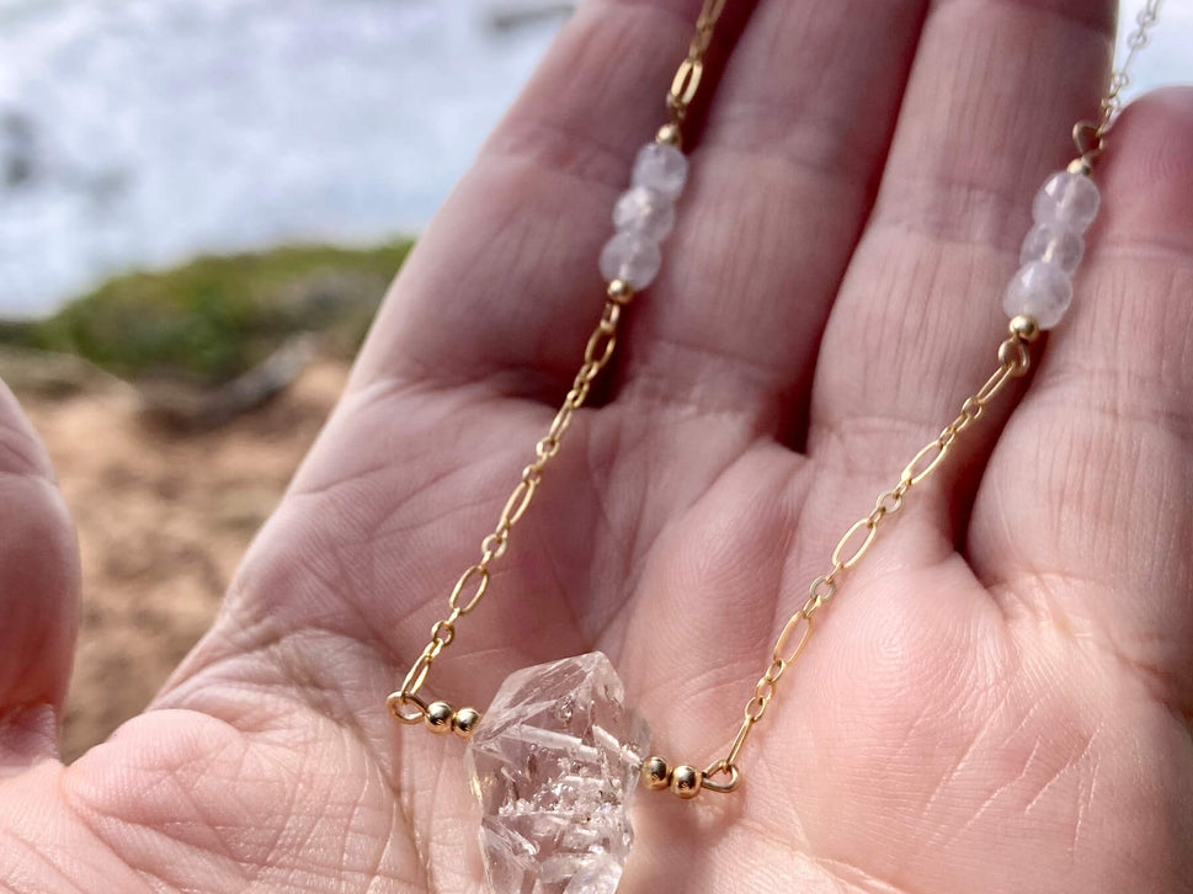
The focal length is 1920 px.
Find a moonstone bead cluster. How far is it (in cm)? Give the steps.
Location: (1052, 248)
Opposite edges: (1031, 317), (1077, 171)
Span in pixels = sqrt((1077 - 1031)**2 + (317 - 171)**2) = 153 px
Physical span ~ 1.4 cm
Distance from the camera = focal length * physical span / span in pixels = 1920 * 1.4 / 153 = 17.6 cm
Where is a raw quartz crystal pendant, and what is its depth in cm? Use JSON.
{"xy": [558, 787], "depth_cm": 16.5}
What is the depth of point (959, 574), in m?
0.165
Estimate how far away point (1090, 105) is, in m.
0.190
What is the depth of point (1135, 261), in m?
0.175
